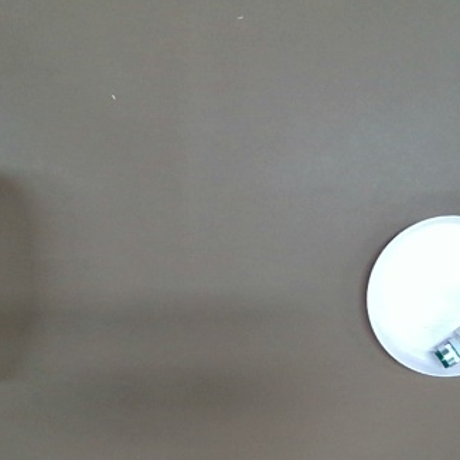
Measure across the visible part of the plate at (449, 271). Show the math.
Physical span: about 18.1 cm
Opposite edges: (448, 217), (448, 375)
Span in the image = 375 - 217 = 158 px
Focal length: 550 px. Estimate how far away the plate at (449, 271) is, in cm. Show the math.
Depth = focal length * physical span / span in the image = 550 * 18.1 / 158 = 63.0 cm
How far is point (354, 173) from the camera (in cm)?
62.2
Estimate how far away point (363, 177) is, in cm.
62.3
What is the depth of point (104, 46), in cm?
61.1
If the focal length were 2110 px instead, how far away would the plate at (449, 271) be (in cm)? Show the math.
Depth = focal length * physical span / span in the image = 2110 * 18.1 / 158 = 241.7 cm
